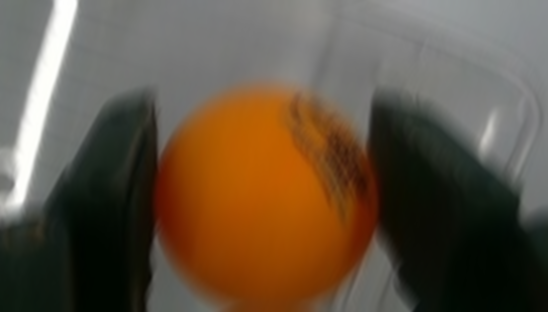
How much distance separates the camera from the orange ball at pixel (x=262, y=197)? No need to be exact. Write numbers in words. Seventy-four millimetres
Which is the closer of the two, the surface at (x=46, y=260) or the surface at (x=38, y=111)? The surface at (x=46, y=260)
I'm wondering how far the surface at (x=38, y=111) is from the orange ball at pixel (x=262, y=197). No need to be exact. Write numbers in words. One hundred thirty-four millimetres
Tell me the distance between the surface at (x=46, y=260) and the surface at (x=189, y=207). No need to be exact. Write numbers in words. Twenty-two millimetres
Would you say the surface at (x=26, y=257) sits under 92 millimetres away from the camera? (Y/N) Y
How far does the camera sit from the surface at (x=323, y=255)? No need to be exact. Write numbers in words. Seventy-seven millimetres
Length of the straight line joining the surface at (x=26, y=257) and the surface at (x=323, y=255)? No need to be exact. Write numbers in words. Thirty-eight millimetres
